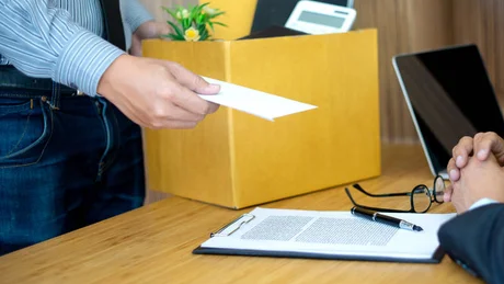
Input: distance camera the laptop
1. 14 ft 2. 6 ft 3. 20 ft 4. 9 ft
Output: 2
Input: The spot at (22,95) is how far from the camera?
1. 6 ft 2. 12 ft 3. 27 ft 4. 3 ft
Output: 1
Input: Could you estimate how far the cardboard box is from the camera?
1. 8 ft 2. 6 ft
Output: 2
